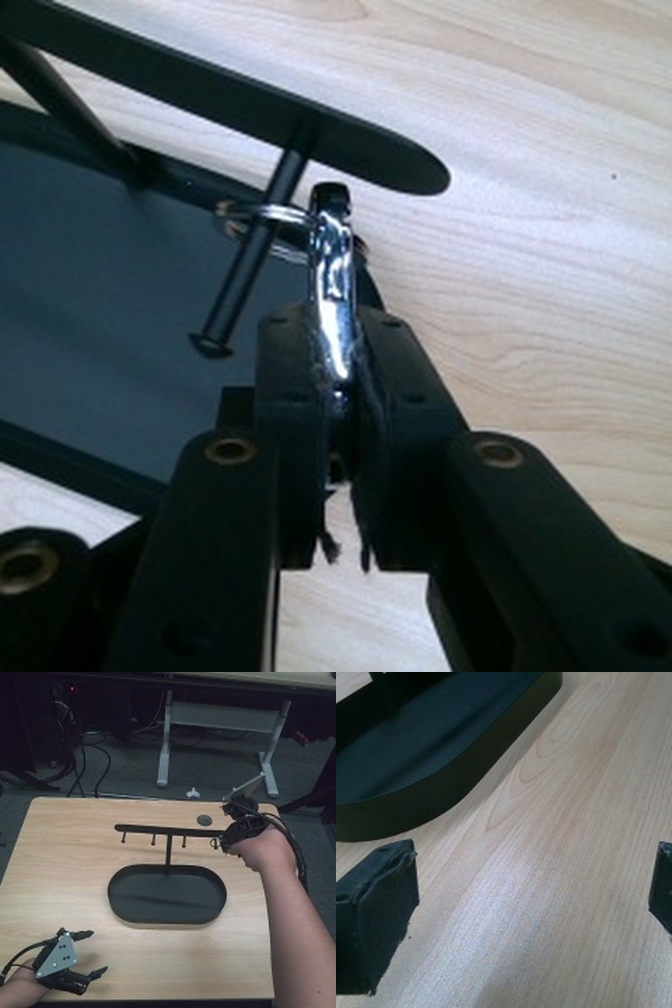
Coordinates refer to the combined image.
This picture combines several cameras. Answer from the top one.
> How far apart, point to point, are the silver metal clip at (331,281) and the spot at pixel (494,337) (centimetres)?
22.2 centimetres
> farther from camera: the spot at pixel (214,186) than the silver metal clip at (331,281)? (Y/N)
Y
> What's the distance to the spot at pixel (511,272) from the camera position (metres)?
0.302 metres
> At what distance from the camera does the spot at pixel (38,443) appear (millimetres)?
288 millimetres
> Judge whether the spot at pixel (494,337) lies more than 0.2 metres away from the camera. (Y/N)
Y
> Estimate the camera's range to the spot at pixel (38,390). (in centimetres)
28.9 centimetres
